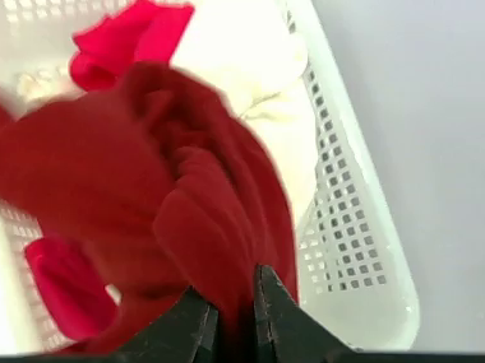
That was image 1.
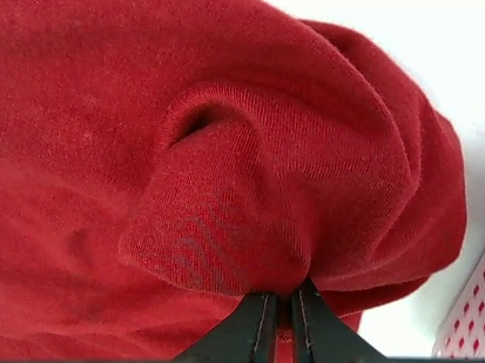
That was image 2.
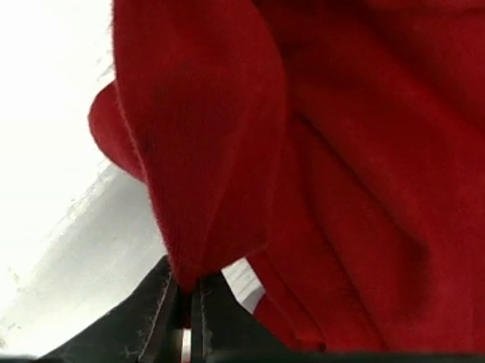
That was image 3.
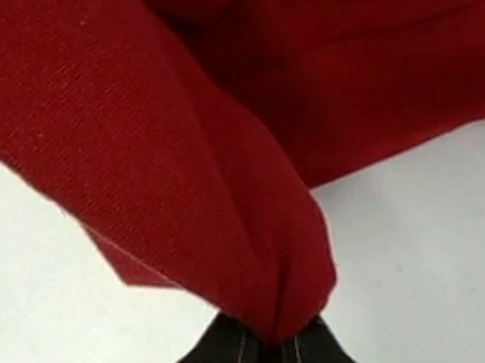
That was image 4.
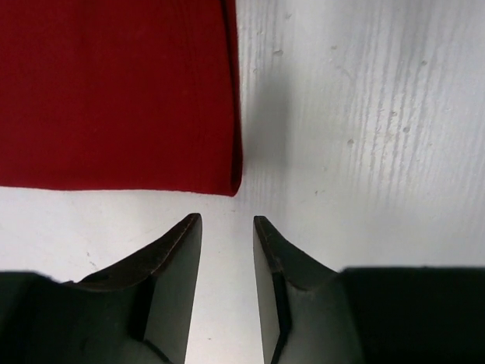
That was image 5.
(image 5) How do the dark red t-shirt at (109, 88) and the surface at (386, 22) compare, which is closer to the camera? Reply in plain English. Comparing the dark red t-shirt at (109, 88) with the surface at (386, 22), the nearer to the camera is the surface at (386, 22).
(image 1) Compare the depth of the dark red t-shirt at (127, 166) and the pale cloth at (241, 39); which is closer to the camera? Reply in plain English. Of the two, the dark red t-shirt at (127, 166) and the pale cloth at (241, 39), the one nearest the camera is the dark red t-shirt.
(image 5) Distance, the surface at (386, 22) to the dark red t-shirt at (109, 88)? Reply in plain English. From the surface at (386, 22) to the dark red t-shirt at (109, 88) it is 15cm.
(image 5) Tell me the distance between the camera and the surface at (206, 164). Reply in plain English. The surface at (206, 164) lies at roughly 18cm from the camera.
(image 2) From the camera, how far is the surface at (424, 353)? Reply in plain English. From where the picture was taken, the surface at (424, 353) is about 24cm away.
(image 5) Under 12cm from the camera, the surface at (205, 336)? no
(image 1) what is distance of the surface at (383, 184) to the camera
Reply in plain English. The surface at (383, 184) sits 46cm from the camera.
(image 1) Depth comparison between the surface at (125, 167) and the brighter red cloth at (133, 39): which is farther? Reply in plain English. As for the surface at (125, 167) and the brighter red cloth at (133, 39), the farther away is the brighter red cloth at (133, 39).
